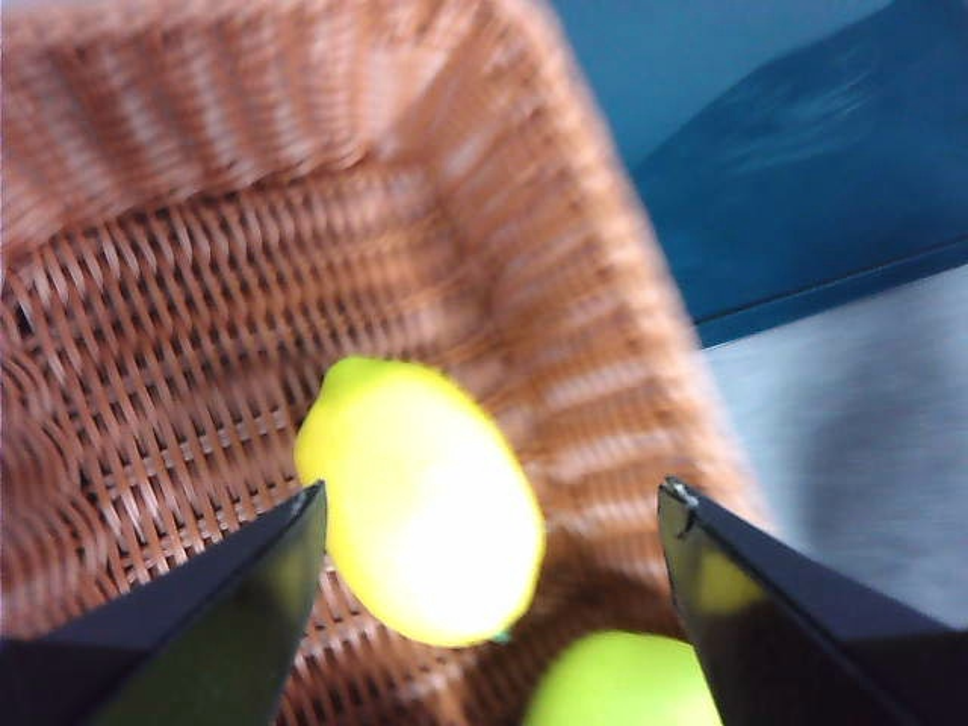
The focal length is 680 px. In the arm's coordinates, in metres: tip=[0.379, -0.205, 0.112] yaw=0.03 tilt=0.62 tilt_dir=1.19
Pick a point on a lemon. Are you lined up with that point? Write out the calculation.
Lemon: pixel (434, 533)
Spot straight below the gripper: (451, 504)
Gap right in the picture ≈ -0.004 m
Gap up in the picture ≈ -0.007 m
Picture right, in the arm's axes = (cos(yaw), sin(yaw)) = (cos(0.03), sin(0.03)) = (1.000, 0.030)
Picture up, in the arm's axes = (-sin(yaw), cos(yaw)) = (-0.030, 1.000)
Move = gap right * picture right + gap up * picture up = -0.004 * (1.000, 0.030) + (-0.007) * (-0.030, 1.000) = (-0.004, -0.007) m
New position = tip + move = (0.379, -0.205) + (-0.004, -0.007) = (0.375, -0.212) m
Distance to move = sqrt((-0.004)^2 + (-0.007)^2) = 0.008 m
Lined up (within 0.02 m)? 0.008 < 0.02, so yes
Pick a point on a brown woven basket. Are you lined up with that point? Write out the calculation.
Brown woven basket: pixel (263, 189)
Spot straight below the gripper: (451, 504)
Gap right in the picture ≈ -0.052 m
Gap up in the picture ≈ 0.103 m
Picture right, in the arm's axes = (cos(yaw), sin(yaw)) = (cos(0.03), sin(0.03)) = (1.000, 0.030)
Picture up, in the arm's axes = (-sin(yaw), cos(yaw)) = (-0.030, 1.000)
Move = gap right * picture right + gap up * picture up = -0.052 * (1.000, 0.030) + 0.103 * (-0.030, 1.000) = (-0.055, 0.101) m
New position = tip + move = (0.379, -0.205) + (-0.055, 0.101) = (0.324, -0.104) m
Distance to move = sqrt((-0.055)^2 + 0.101^2) = 0.115 m
Lined up (within 0.02 m)? 0.115 >= 0.02, so no
